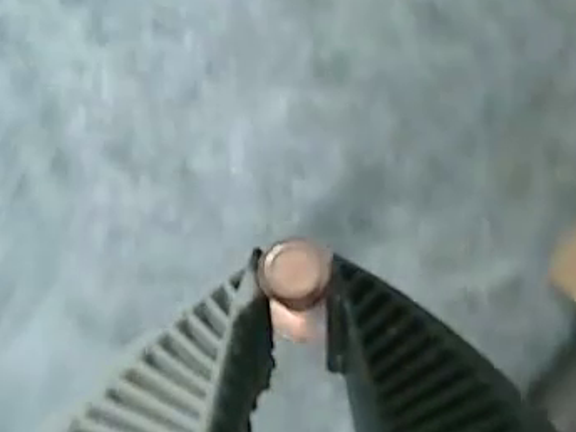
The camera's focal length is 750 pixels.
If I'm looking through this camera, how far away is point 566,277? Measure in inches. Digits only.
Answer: 6.9
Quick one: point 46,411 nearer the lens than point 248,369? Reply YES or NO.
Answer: NO
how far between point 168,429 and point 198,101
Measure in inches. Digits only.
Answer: 3.4
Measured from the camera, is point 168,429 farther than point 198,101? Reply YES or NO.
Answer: NO
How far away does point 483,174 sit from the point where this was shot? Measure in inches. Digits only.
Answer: 6.8
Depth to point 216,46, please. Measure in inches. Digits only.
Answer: 6.4
